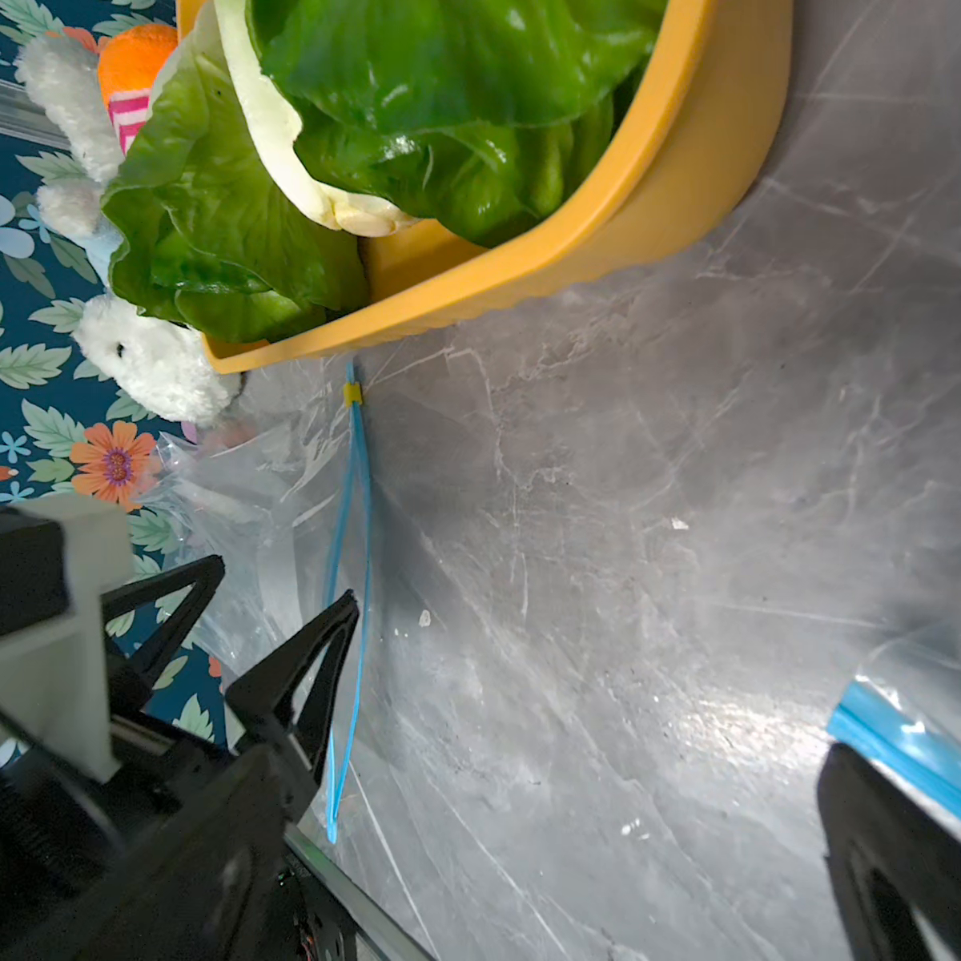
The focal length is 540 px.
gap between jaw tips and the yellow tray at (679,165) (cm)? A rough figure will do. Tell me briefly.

Around 12 centimeters, I'd say.

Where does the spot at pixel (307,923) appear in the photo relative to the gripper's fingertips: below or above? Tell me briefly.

The spot at pixel (307,923) appears below the gripper's fingertips in the photo.

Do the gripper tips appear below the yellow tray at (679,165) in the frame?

Yes.

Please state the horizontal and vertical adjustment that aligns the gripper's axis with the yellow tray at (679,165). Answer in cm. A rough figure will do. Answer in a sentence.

The gripper should go 3 centimeters to the right and 9 centimeters up.

